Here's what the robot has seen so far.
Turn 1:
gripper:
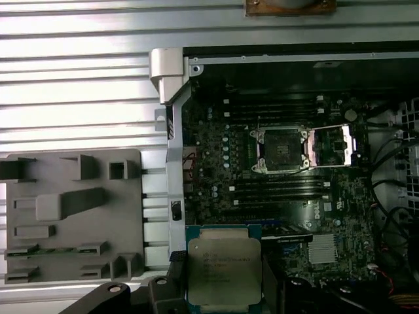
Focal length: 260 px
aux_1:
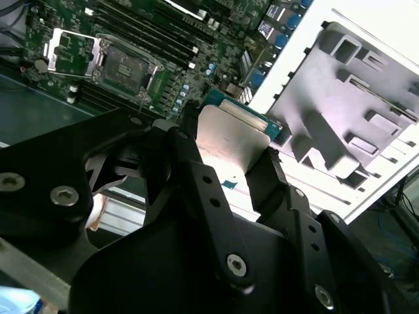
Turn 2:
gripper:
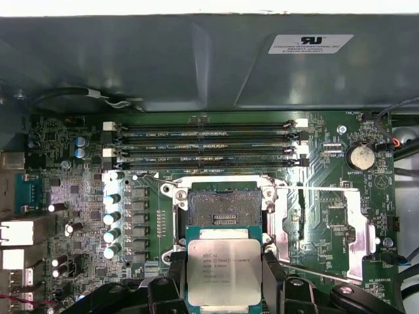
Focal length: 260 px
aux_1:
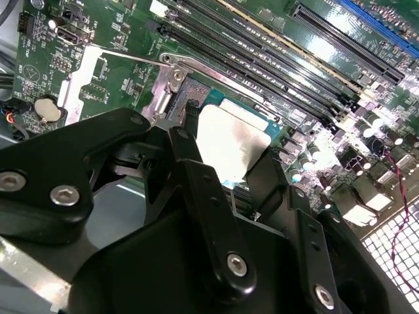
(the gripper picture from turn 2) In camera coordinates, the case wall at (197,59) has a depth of 11.9 centimeters.
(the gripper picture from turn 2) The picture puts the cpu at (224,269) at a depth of 14.9 centimeters.
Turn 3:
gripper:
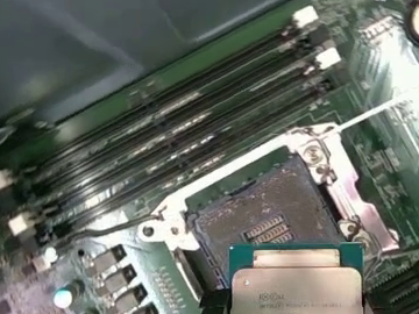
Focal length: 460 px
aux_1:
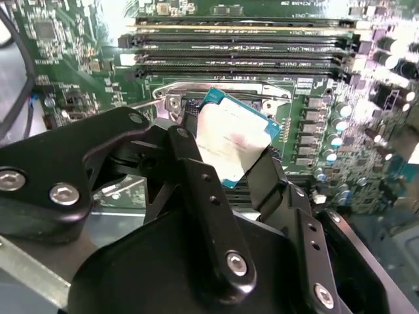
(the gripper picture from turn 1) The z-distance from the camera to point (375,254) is 41.1 centimeters.
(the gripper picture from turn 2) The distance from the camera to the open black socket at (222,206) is 20.9 centimeters.
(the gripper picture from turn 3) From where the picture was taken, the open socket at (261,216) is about 20.9 centimeters away.
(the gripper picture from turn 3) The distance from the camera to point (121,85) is 21.7 centimeters.
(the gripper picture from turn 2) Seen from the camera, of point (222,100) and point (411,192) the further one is point (411,192).
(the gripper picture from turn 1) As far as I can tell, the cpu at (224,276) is 14.9 centimeters from the camera.
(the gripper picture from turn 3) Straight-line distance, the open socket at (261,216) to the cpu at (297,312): 6.4 centimeters.
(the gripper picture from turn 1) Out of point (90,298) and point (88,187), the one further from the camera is point (88,187).
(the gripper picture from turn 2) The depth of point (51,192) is 21.0 centimeters.
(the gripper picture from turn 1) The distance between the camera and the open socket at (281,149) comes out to 41.4 centimeters.
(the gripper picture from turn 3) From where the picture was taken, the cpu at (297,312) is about 15.0 centimeters away.
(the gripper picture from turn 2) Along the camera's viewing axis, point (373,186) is 21.5 centimeters out.
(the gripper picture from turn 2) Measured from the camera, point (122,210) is 21.0 centimeters away.
